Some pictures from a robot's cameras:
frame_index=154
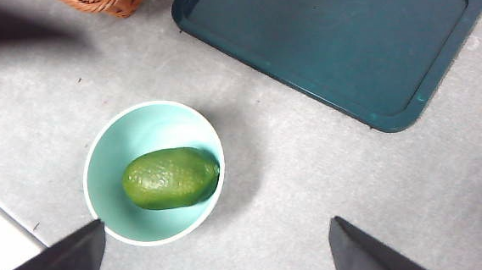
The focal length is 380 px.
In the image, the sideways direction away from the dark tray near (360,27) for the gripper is left.
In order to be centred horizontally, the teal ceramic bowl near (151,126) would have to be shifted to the right.
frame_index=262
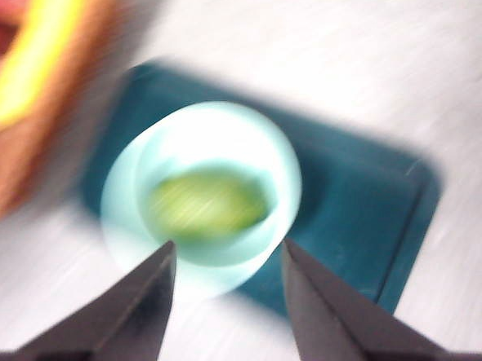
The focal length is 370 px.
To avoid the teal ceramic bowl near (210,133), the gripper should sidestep right.
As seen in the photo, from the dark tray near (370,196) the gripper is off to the left.
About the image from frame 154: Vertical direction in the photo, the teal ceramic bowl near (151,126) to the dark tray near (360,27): up.
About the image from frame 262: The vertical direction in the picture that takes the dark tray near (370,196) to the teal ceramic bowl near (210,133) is up.
